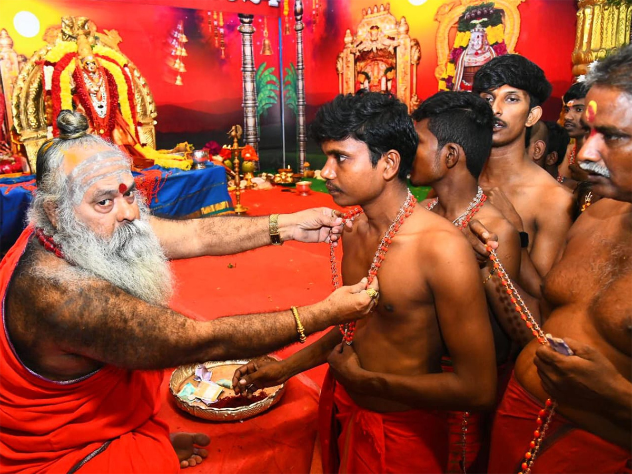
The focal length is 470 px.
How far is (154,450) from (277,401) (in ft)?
3.30

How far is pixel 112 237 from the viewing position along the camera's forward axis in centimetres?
223

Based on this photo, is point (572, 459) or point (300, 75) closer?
point (572, 459)

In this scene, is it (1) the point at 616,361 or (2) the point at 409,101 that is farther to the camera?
(2) the point at 409,101

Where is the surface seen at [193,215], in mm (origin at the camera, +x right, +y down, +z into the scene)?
(-2124, -370, 8203)

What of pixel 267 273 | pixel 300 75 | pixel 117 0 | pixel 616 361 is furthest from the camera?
pixel 300 75

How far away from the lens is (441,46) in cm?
977

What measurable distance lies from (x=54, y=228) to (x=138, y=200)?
50 centimetres

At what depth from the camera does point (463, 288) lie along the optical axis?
72.9 inches

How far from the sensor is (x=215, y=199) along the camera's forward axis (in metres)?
8.56

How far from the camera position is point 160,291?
2.46m

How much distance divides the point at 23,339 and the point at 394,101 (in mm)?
1906

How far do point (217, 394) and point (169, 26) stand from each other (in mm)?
10349

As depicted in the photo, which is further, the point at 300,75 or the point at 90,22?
the point at 300,75

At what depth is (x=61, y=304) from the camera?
1.92 m

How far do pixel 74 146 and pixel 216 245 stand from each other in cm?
115

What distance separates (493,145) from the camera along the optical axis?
9.80 ft

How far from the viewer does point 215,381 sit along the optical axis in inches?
133

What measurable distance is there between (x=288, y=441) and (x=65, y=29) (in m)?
8.18

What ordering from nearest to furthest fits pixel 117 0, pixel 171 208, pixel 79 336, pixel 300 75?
pixel 79 336
pixel 171 208
pixel 117 0
pixel 300 75

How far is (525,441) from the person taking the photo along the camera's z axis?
1963 millimetres

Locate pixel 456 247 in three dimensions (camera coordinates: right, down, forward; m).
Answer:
(0.57, 0.04, 1.90)

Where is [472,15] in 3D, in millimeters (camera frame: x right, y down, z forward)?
(3013, -4273, 9125)
